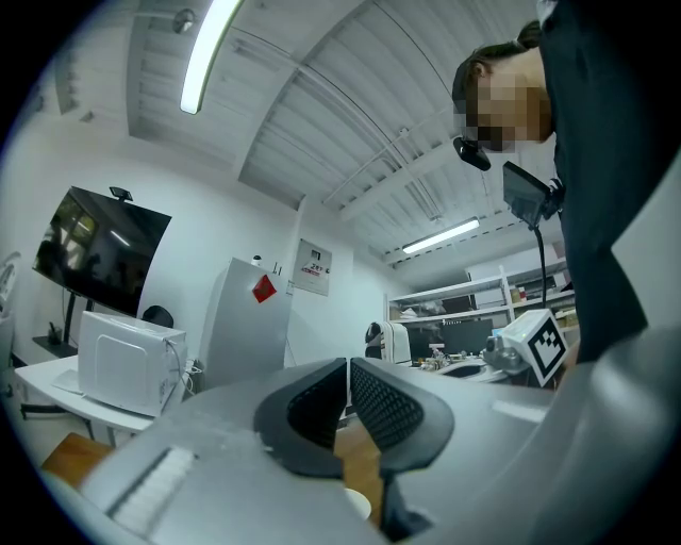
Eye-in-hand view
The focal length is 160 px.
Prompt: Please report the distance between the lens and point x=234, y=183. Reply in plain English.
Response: Point x=234, y=183 lies at roughly 60.1 in from the camera.

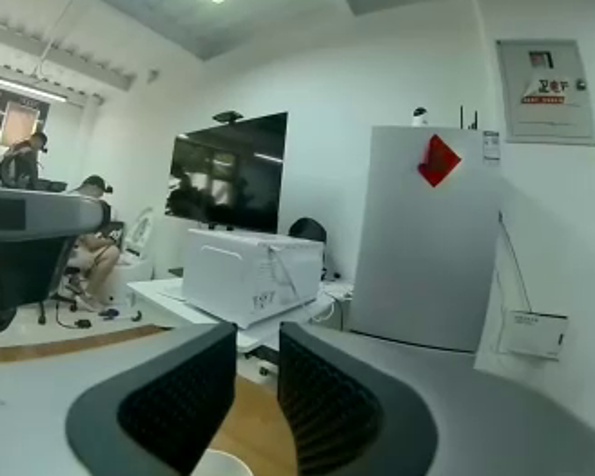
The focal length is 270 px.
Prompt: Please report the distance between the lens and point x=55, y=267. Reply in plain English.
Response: Point x=55, y=267 lies at roughly 6.1 in from the camera.

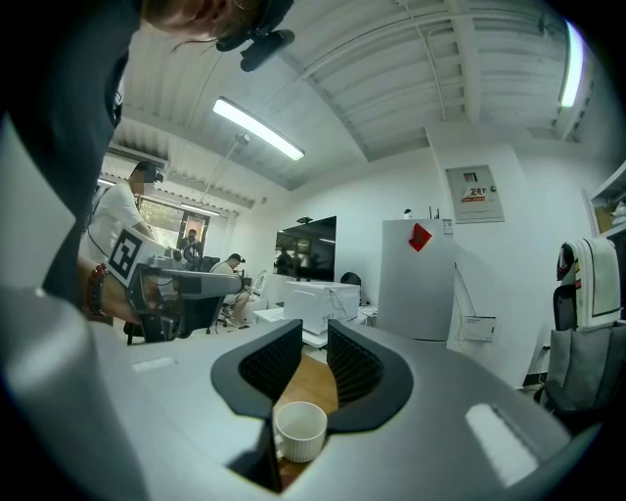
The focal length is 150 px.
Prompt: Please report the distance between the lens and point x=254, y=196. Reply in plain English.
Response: Point x=254, y=196 lies at roughly 144.4 in from the camera.

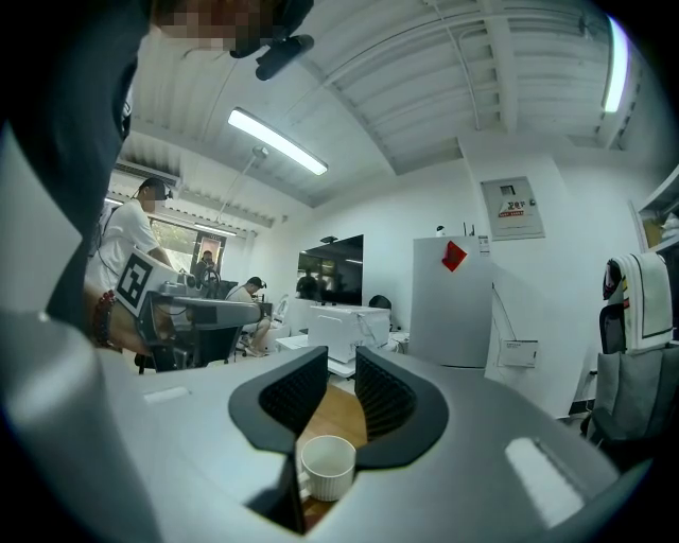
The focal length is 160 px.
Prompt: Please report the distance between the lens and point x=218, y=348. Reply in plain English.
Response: Point x=218, y=348 lies at roughly 6.4 in from the camera.

